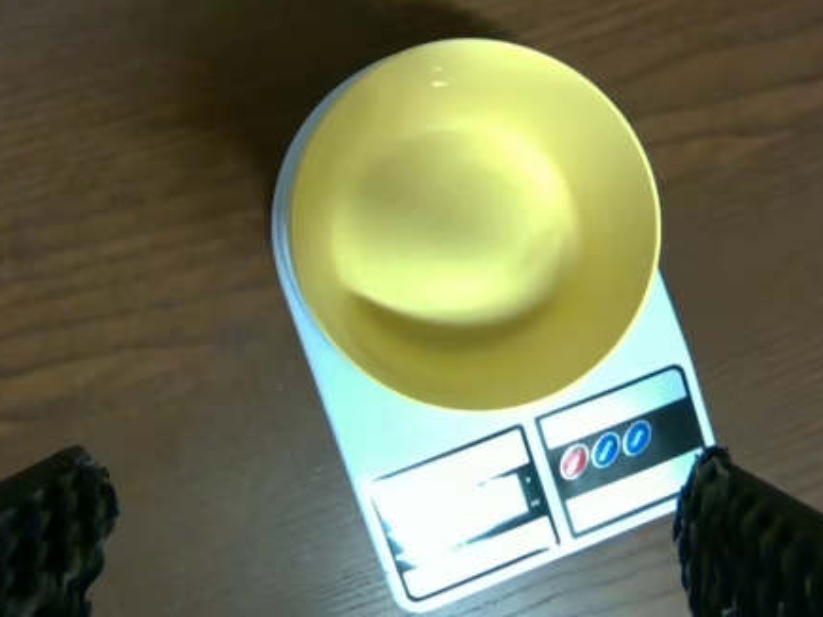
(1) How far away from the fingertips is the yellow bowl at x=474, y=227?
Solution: 152 millimetres
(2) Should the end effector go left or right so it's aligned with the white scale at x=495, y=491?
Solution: right
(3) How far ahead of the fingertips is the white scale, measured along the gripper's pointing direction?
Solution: 117 millimetres
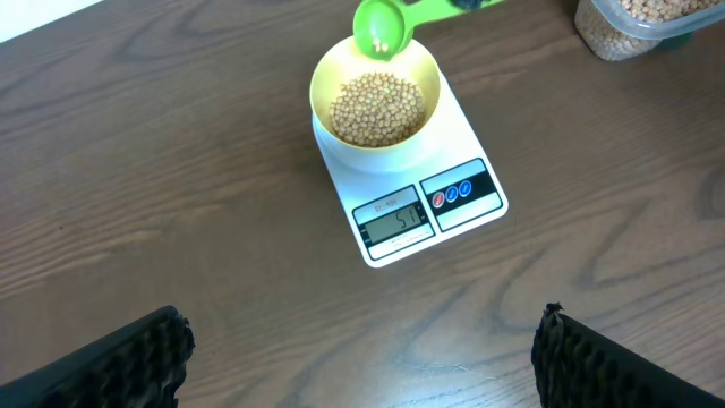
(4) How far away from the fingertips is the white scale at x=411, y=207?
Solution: 274 millimetres
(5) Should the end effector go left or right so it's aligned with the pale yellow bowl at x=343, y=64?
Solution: left
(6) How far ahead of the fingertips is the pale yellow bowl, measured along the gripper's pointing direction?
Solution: 314 millimetres
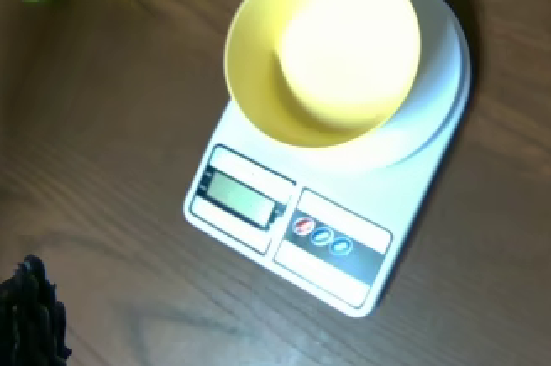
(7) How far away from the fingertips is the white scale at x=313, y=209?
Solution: 272 millimetres
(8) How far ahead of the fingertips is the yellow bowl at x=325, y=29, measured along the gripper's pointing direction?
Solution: 280 millimetres
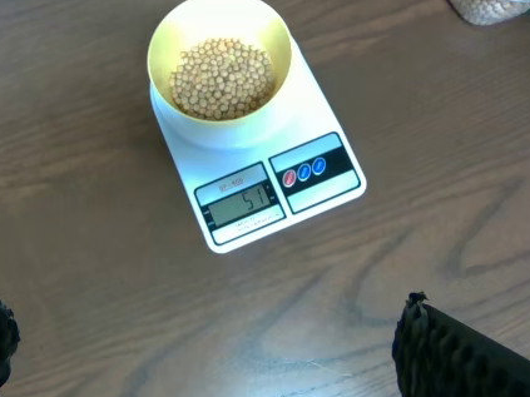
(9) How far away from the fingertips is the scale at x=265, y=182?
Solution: 275 millimetres
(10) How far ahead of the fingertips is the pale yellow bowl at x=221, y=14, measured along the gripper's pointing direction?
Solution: 314 millimetres
